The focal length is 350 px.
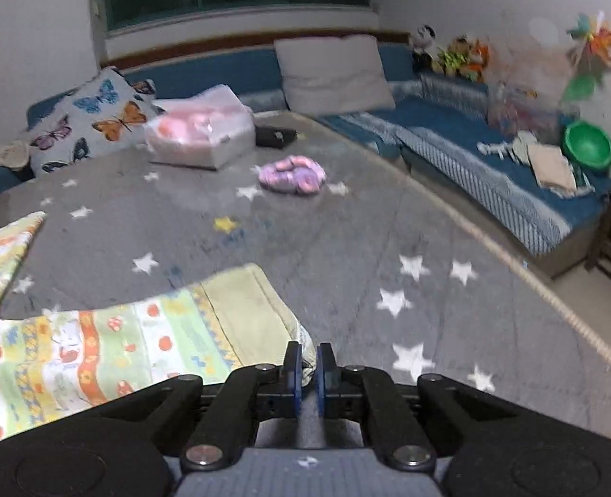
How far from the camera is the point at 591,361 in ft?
0.54

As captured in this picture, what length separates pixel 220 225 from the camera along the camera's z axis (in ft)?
0.98

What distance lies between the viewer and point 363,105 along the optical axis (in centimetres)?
177.1

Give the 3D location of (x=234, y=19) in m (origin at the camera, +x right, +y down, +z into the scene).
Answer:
(-0.484, -1.566, 2.030)

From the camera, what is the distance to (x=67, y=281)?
0.25 meters

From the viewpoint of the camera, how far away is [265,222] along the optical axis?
0.986ft

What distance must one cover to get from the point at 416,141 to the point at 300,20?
1541 mm

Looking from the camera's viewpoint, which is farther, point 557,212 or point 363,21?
point 363,21

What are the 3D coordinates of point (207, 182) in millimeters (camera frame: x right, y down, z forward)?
(-106, -72, 372)

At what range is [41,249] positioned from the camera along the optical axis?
0.29 meters

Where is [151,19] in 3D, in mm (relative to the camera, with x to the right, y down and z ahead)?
(-1070, -1616, 1935)

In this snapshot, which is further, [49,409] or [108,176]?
[108,176]

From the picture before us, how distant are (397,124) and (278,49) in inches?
29.15

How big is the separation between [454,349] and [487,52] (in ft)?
6.82

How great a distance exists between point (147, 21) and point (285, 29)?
38.07 inches

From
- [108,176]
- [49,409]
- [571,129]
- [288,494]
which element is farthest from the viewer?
[571,129]

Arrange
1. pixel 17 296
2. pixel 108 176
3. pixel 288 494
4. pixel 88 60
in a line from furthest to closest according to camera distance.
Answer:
pixel 88 60 → pixel 108 176 → pixel 17 296 → pixel 288 494

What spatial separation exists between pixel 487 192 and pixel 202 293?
1.12m

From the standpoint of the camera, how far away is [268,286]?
21.2 cm

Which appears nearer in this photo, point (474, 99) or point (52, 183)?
point (52, 183)

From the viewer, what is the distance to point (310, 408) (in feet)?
0.51

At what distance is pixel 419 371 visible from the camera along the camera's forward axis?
0.576ft

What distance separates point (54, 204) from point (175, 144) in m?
0.18
